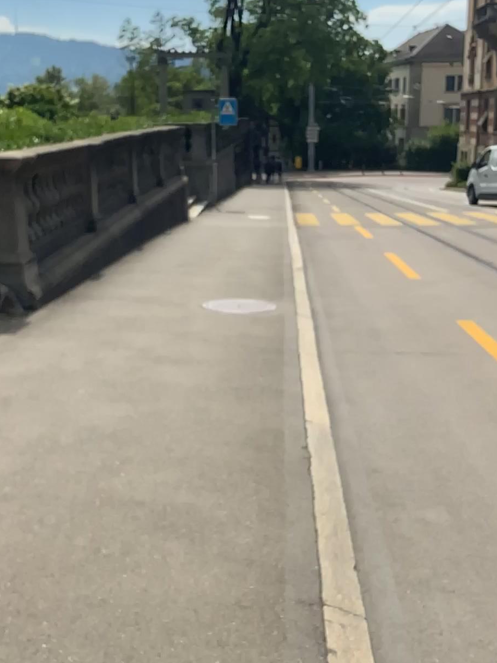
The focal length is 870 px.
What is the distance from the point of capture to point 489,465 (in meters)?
4.17

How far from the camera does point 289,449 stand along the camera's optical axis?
14.0 feet

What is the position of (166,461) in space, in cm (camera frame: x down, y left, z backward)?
(60, 38, -398)

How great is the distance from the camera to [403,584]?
3.11 m

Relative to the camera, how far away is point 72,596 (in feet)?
9.13

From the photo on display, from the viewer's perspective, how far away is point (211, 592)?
285 centimetres

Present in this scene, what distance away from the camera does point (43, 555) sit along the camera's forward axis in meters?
3.05

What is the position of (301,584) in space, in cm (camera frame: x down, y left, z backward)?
(85, -18, -295)

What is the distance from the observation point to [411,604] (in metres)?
2.97

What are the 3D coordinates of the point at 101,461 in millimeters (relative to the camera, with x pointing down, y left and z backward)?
(594, 670, -3946)

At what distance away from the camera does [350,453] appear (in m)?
4.28

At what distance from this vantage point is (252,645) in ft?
8.37
